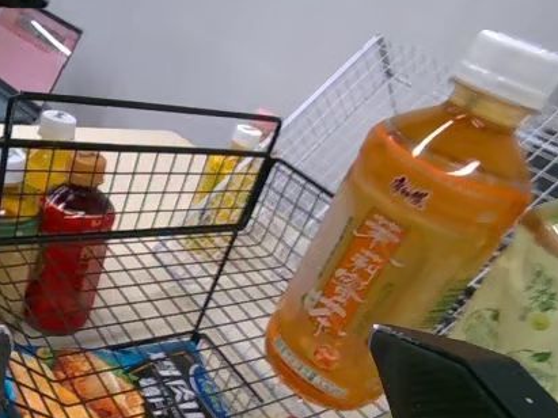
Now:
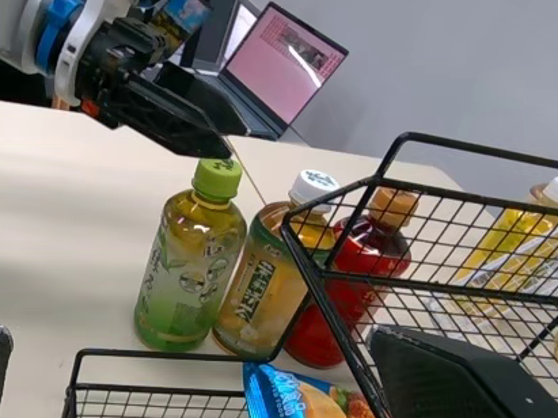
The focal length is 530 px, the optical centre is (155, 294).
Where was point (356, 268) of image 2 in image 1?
[65, 229]
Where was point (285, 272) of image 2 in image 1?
out of view
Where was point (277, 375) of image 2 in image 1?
out of view
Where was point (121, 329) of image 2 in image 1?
out of view
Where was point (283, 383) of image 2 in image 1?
out of view
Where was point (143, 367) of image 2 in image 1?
out of view
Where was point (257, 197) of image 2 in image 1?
out of view
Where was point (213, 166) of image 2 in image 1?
out of view
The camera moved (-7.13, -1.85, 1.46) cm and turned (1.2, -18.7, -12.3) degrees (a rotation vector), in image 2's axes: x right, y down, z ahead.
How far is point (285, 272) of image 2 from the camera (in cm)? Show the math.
Match in image 1: out of view, so can't triangulate
Depth ≈ 36.4 cm
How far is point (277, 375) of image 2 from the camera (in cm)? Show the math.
Match in image 1: out of view, so can't triangulate
Depth ≈ 30.0 cm
